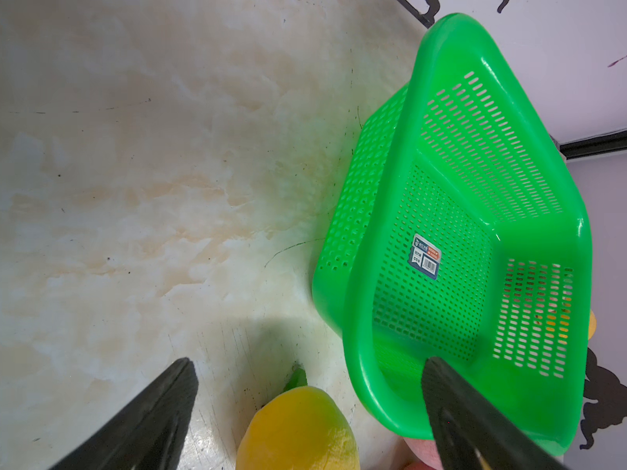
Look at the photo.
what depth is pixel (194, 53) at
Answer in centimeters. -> Around 17.1 centimeters.
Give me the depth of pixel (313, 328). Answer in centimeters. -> Close to 22.5 centimeters.
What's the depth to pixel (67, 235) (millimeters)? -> Depth: 136 millimeters.
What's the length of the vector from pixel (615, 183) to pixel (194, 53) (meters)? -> 0.875 meters
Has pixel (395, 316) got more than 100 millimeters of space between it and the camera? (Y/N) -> Y
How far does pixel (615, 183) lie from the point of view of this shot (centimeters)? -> I'd estimate 60.9 centimeters.
